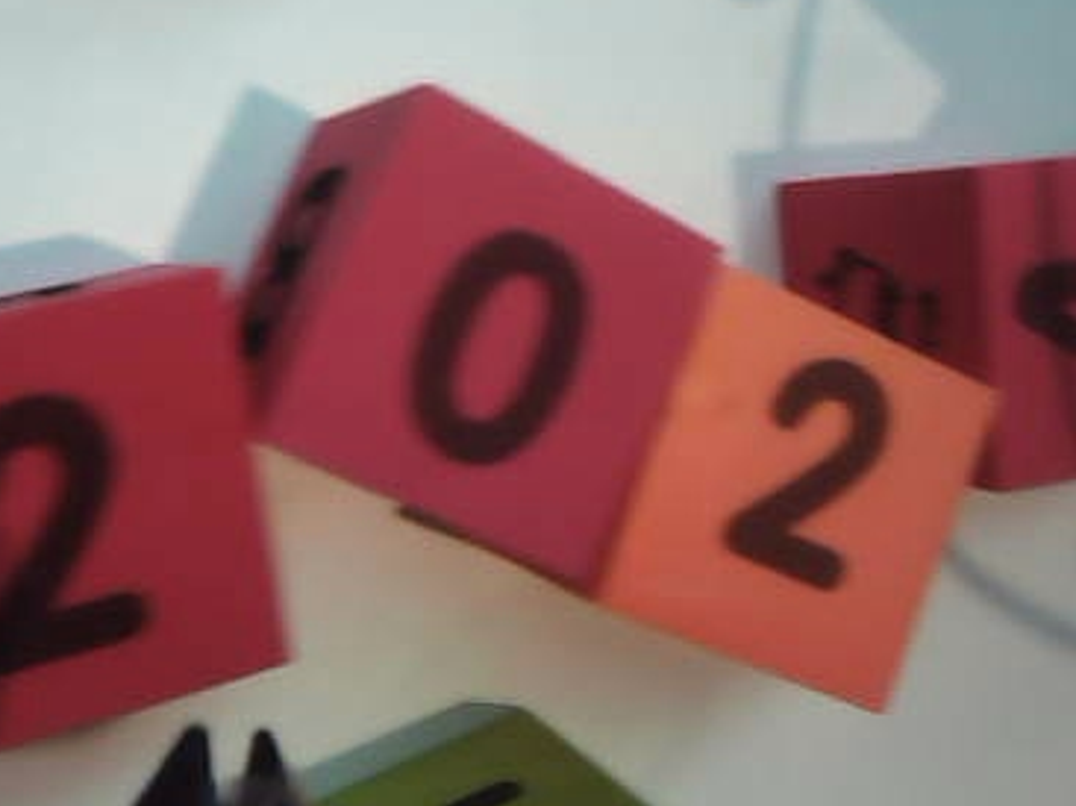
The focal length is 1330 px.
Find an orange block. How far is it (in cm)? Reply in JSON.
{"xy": [815, 451], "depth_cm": 18.8}
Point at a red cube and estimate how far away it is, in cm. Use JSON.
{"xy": [39, 507], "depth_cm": 15.6}
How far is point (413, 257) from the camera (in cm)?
17.1
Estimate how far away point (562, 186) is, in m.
0.177
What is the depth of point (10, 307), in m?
0.160
